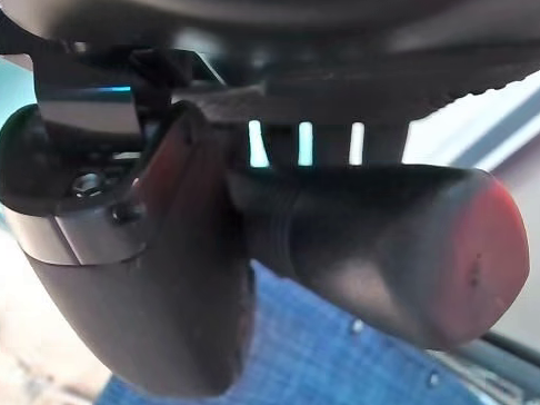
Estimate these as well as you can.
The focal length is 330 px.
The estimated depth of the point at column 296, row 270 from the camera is 0.078 m.
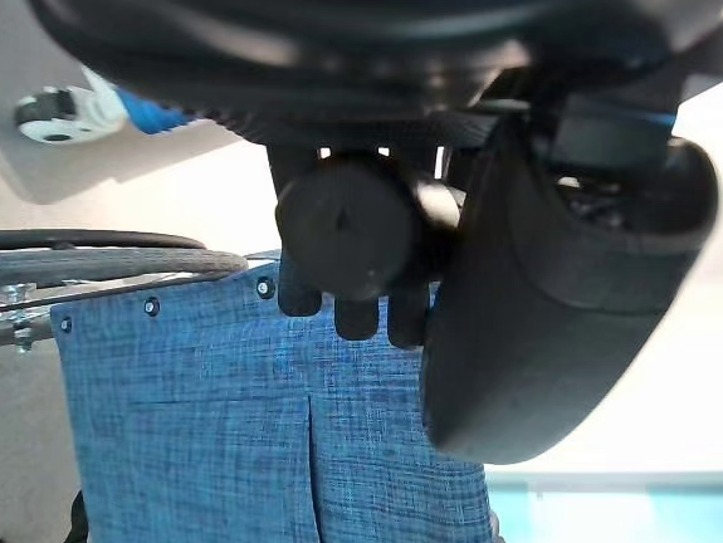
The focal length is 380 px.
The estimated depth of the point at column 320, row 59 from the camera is 0.048 m.
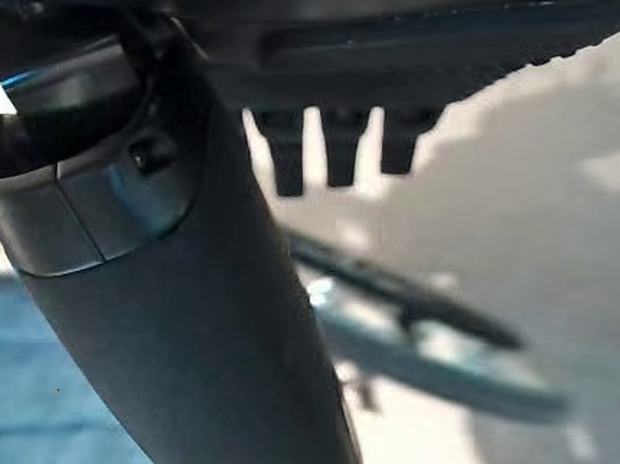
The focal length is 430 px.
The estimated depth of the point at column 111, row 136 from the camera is 0.058 m.
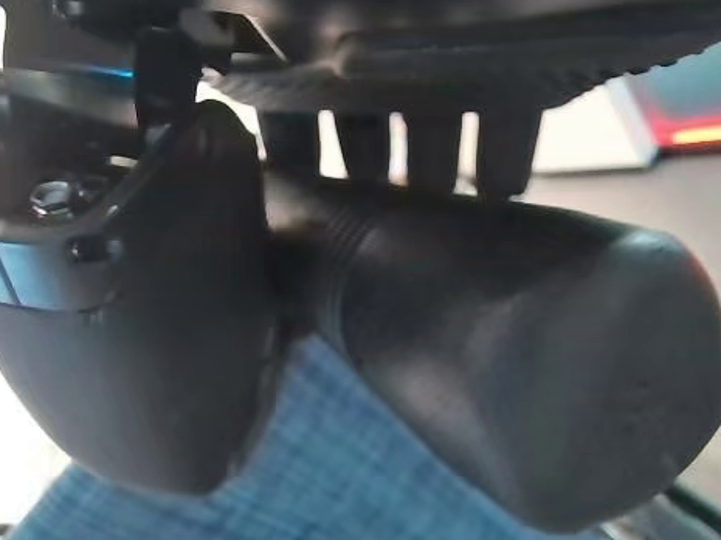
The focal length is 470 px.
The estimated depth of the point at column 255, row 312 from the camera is 0.081 m.
